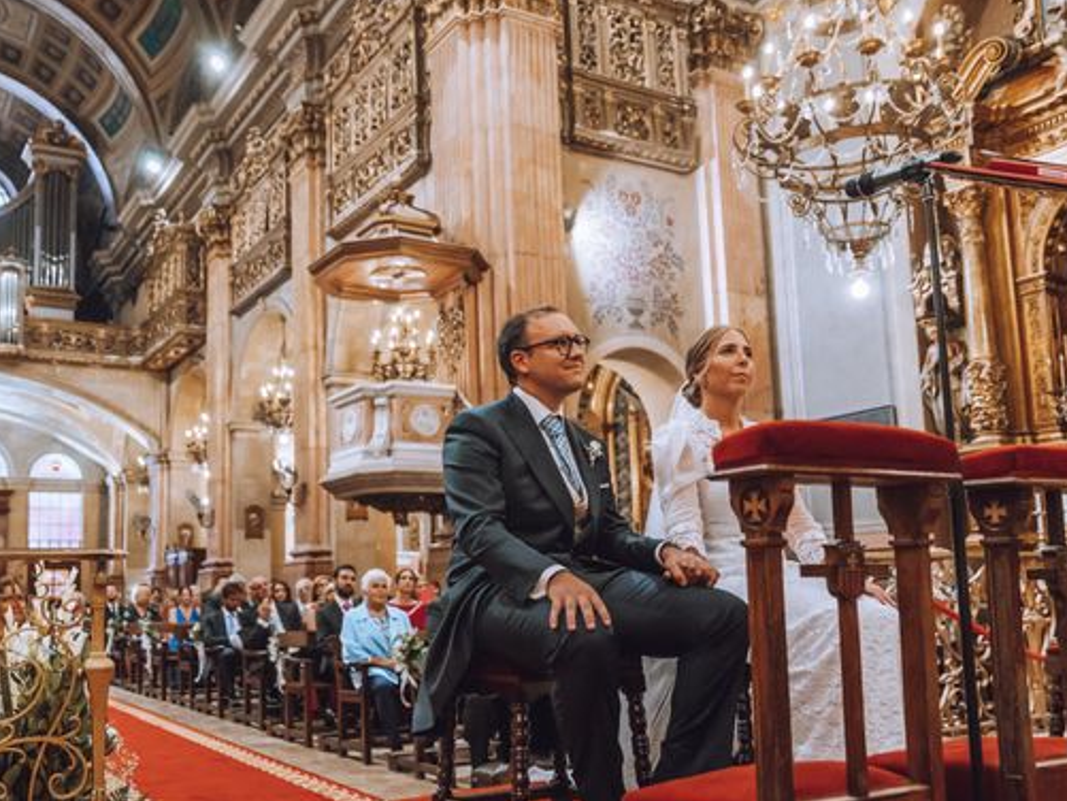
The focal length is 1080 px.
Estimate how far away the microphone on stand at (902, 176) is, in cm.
238.9
